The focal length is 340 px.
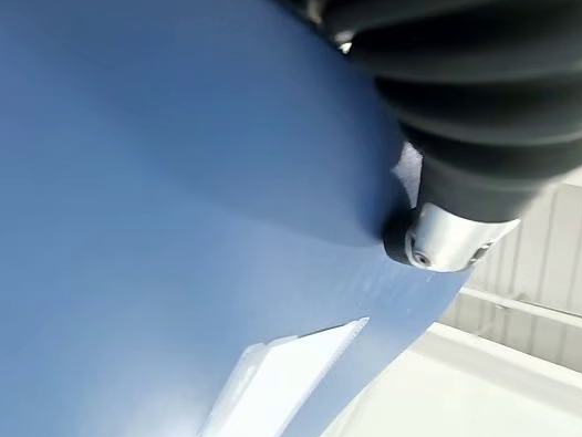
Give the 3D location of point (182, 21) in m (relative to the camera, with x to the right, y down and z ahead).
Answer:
(-0.018, -0.033, 0.059)

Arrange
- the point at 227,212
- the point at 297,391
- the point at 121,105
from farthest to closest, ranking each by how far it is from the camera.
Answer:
the point at 297,391 → the point at 227,212 → the point at 121,105

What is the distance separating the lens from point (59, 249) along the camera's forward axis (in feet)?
0.222

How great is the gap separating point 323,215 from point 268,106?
0.040 meters

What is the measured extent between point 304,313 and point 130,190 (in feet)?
0.281

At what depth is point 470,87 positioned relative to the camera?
0.061 m

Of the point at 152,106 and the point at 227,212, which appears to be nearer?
the point at 152,106

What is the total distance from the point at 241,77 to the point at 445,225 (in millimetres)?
58

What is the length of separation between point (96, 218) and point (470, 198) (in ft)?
0.246

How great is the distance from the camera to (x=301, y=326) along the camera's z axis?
0.445ft

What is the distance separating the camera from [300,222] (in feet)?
0.334

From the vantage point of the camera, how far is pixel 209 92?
6.6 centimetres

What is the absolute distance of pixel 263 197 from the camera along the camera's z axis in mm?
88

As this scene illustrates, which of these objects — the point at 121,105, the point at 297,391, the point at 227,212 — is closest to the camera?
the point at 121,105

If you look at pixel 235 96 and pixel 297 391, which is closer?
pixel 235 96

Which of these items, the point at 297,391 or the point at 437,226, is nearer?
the point at 437,226

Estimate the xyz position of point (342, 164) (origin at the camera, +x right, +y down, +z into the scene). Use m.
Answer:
(0.014, -0.015, 0.096)

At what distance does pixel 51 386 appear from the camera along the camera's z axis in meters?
0.087

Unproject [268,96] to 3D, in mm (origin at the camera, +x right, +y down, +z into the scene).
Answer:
(-5, -25, 73)

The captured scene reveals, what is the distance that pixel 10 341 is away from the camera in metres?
0.073

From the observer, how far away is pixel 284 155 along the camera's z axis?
8.4 centimetres

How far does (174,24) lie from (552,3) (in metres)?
0.053

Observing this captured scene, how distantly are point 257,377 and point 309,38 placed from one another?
0.126 metres
